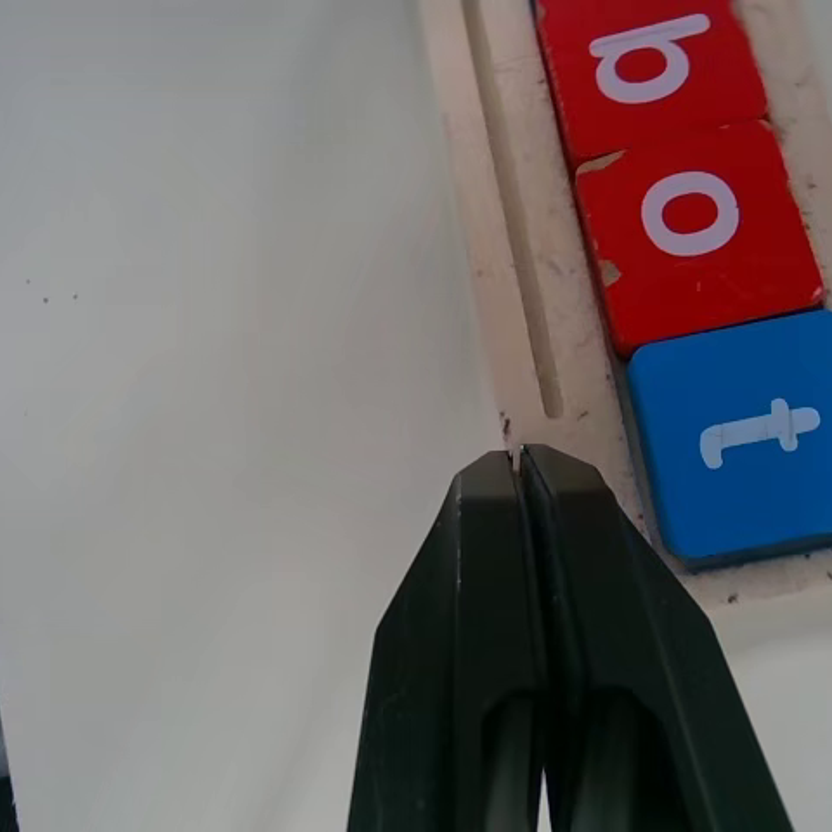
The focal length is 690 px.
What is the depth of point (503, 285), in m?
0.113
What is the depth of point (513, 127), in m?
0.117
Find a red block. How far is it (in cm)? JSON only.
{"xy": [692, 224], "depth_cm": 10.4}
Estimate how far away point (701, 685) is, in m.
0.060
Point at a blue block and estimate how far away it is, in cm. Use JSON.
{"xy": [758, 437], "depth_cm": 9.6}
